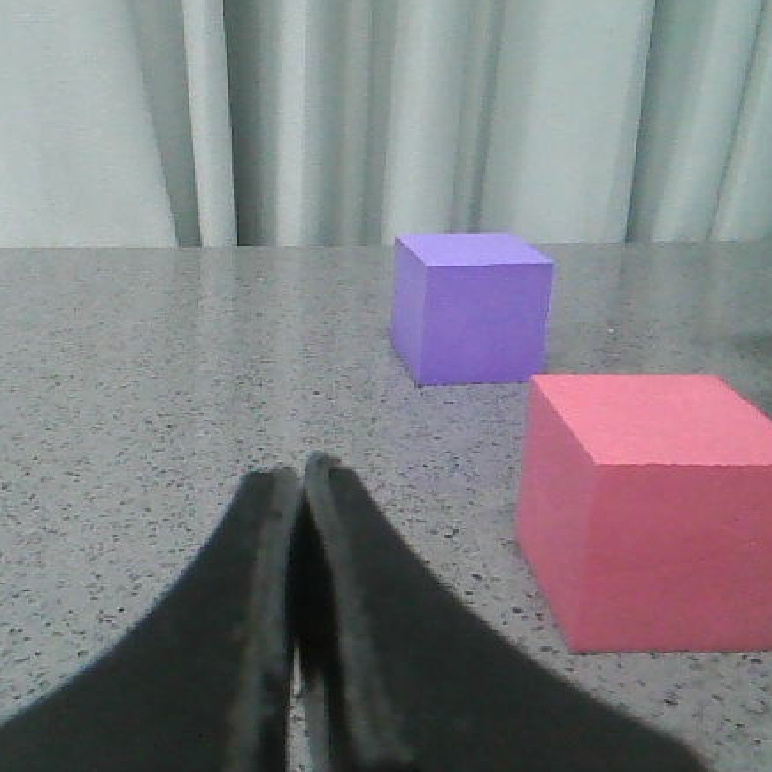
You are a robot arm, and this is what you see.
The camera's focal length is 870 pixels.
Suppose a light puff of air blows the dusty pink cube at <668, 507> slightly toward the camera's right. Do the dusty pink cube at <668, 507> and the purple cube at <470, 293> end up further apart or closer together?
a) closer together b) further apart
b
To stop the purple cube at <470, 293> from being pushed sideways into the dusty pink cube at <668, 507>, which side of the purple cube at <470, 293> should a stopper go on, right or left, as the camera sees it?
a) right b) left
a
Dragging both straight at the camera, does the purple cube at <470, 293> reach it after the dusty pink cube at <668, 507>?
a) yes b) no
a
